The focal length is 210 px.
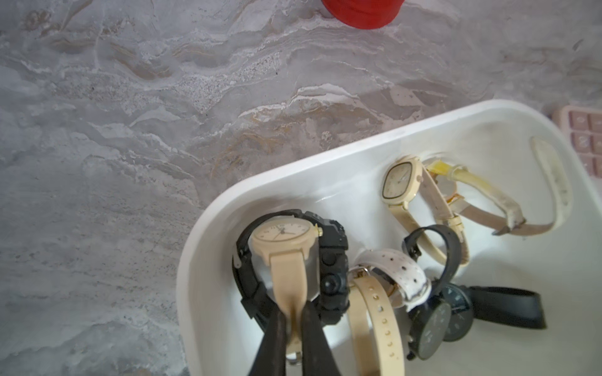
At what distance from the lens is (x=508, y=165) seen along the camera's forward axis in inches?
5.73

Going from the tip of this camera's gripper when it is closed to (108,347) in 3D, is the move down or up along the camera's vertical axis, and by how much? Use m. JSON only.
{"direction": "down", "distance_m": 0.046}

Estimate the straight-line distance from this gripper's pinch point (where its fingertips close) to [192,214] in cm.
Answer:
10.6

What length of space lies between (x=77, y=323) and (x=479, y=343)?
27.9 cm

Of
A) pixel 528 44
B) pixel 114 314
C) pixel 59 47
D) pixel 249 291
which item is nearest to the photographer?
pixel 249 291

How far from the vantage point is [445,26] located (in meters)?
0.21

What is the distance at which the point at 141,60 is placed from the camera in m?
0.17

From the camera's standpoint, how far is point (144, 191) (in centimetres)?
15.7

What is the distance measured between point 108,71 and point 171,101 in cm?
5.4

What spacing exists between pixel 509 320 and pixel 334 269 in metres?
0.14

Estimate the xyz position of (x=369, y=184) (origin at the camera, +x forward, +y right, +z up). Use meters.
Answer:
(0.170, 0.059, 0.006)

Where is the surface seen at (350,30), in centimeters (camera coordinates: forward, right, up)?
(20.0, 5.2, 14.4)

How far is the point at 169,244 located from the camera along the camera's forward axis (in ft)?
0.50

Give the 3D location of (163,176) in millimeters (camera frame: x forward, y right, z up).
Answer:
(160, -100, 11)

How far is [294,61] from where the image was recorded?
7.42 inches

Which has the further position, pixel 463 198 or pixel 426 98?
pixel 426 98

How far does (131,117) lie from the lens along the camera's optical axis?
16.4 centimetres

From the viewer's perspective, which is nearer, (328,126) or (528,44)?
(328,126)

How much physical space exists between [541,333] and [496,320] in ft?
0.08

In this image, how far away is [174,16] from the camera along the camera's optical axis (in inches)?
7.19

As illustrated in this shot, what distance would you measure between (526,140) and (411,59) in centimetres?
11.9

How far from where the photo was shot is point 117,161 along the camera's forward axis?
15.8 centimetres

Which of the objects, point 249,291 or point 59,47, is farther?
point 59,47

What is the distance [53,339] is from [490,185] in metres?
0.31

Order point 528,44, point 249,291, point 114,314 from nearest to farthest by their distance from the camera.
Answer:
1. point 249,291
2. point 114,314
3. point 528,44

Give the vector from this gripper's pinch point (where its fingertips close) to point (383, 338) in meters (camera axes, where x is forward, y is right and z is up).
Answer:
(0.017, 0.047, -0.022)

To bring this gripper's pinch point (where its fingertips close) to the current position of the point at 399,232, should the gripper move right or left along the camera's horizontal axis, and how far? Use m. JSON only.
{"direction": "right", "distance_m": 0.083}
